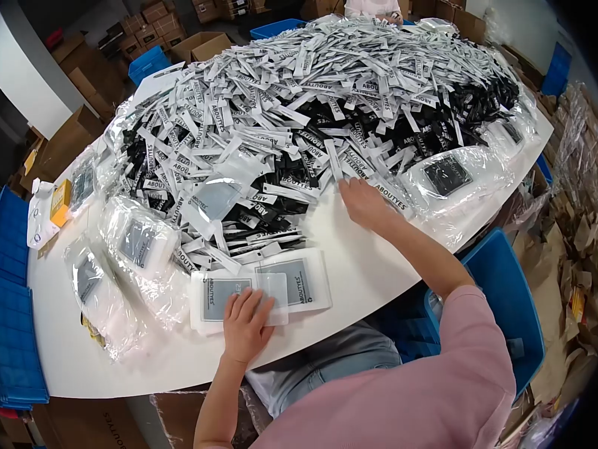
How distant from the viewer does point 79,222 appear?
589mm

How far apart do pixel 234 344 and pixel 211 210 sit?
0.269 meters

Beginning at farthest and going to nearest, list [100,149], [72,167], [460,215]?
[100,149] → [72,167] → [460,215]

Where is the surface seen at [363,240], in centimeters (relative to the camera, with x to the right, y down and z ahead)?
(13.7, 3.3, 47.3)

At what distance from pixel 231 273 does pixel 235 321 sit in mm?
98

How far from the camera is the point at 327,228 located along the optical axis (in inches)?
19.39

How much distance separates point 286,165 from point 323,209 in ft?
0.446

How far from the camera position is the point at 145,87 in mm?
625

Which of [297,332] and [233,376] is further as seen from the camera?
[297,332]

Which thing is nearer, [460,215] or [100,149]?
[460,215]

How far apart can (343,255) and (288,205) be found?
0.161 metres

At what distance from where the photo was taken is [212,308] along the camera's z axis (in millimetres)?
401

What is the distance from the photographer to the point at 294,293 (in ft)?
1.365

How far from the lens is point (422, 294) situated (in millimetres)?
508

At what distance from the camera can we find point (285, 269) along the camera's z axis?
17.19 inches

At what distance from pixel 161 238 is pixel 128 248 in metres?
0.102

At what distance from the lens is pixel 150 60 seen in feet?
4.963

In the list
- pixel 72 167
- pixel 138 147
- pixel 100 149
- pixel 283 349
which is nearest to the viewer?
pixel 283 349

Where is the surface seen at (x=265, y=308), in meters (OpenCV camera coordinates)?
(-0.059, 0.152, 0.392)

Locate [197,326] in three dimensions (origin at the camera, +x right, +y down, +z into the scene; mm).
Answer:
(-199, 208, 397)

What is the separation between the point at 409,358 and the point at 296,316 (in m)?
0.623

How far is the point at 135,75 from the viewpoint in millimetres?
1473

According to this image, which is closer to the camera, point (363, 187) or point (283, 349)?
point (283, 349)
